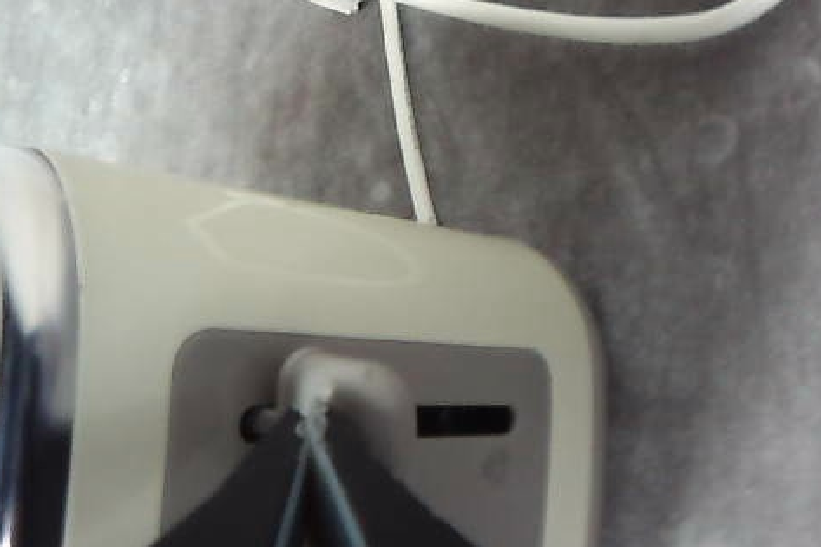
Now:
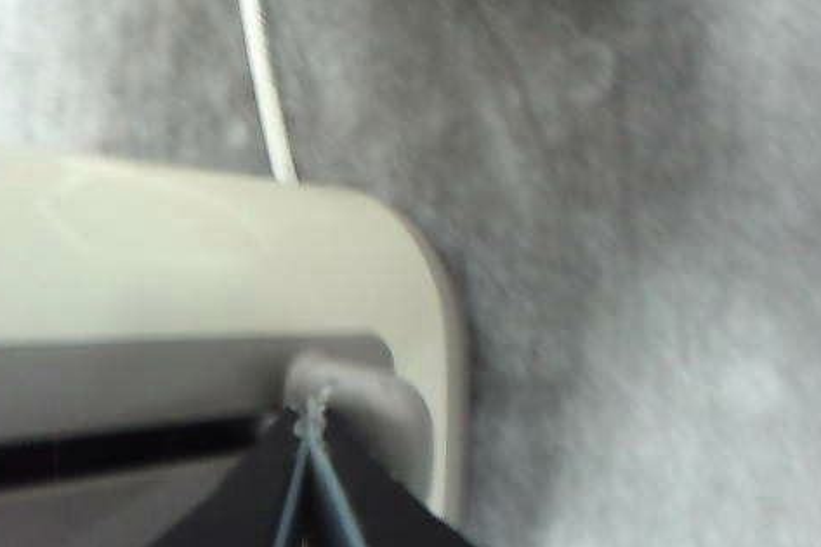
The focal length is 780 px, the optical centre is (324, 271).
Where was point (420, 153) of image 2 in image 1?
[558, 207]
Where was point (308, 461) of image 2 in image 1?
on the gripper
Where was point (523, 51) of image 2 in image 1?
[654, 122]
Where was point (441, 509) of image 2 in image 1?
[587, 504]
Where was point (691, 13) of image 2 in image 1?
[804, 93]
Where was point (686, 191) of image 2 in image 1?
[803, 238]
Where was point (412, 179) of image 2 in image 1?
[550, 229]
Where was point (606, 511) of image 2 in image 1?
[733, 511]
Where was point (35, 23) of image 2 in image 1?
[186, 97]
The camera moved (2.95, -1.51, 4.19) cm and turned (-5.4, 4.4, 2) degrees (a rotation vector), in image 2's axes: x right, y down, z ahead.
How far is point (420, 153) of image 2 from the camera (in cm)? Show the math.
Same point in image 1: (558, 207)
Lens distortion: small
Corrected for the turn = (558, 207) rotated by (5.4, -4.4, -2) degrees = (493, 127)
Shift in x = 493 - 420 = 73 px
Pixels from centre = 493 - 324 = 169 px
Depth = (focal length · move right - pixels from centre · move ahead) / shift = (780 · 2.95 - 169 · 4.19) / 73 = (2301 - 708.11) / 73 = 1592.89 / 73 = 21.8 cm
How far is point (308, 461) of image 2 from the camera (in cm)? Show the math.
Same point in image 1: it moves with the camera, so can't triangulate
Depth ≈ 11.1 cm
